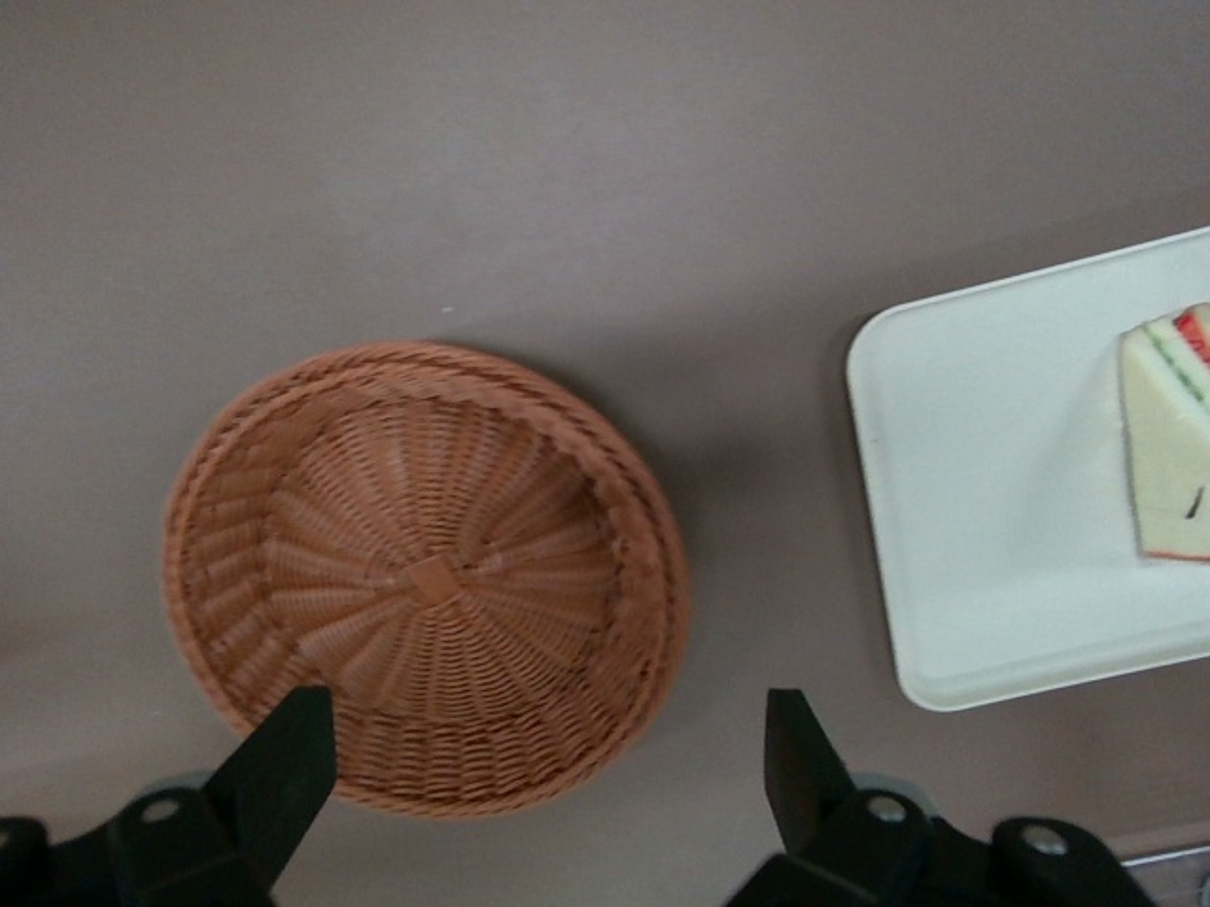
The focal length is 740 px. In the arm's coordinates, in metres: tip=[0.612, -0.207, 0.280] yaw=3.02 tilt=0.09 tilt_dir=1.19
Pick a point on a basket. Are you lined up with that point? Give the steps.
Basket: pixel (426, 577)
Going straight down, the gripper lands at: (593, 459)
Gap right in the image ≈ -0.107 m
Gap up in the image ≈ -0.088 m
Image right, in the arm's axes = (cos(yaw), sin(yaw)) = (cos(3.02), sin(3.02)) = (-0.993, 0.121)
Image up, in the arm's axes = (-sin(yaw), cos(yaw)) = (-0.121, -0.993)
Move = gap right · image right + gap up · image up = -0.107 · (-0.993, 0.121) + (-0.088) · (-0.121, -0.993) = (0.117, 0.074) m
Target = tip + move = (0.612, -0.207) + (0.117, 0.074) = (0.729, -0.133) m
Distance to move = √(0.117² + 0.074²) = 0.138 m
Lined up (within 0.02 m)? 0.138 ≥ 0.02, so no
